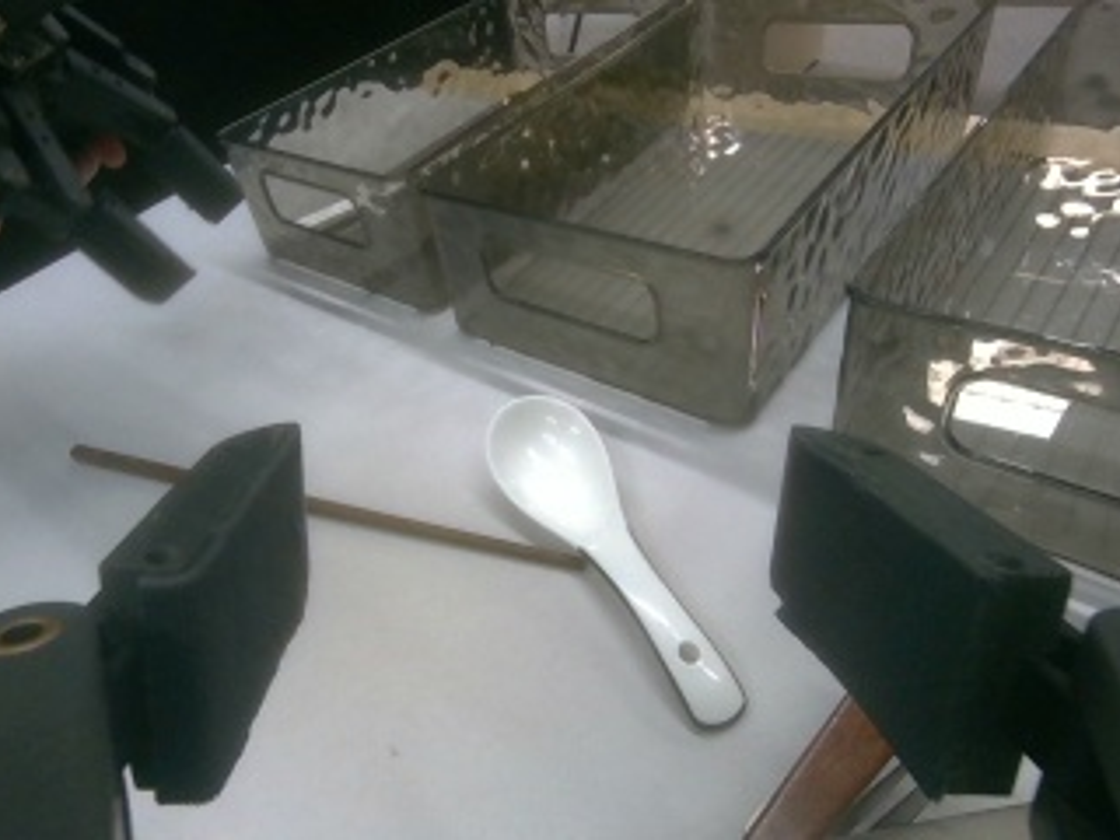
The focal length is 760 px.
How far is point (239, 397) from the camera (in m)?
0.372
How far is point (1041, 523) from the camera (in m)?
0.221
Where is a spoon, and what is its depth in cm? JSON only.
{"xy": [596, 526], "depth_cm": 25.9}
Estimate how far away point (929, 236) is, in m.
0.264
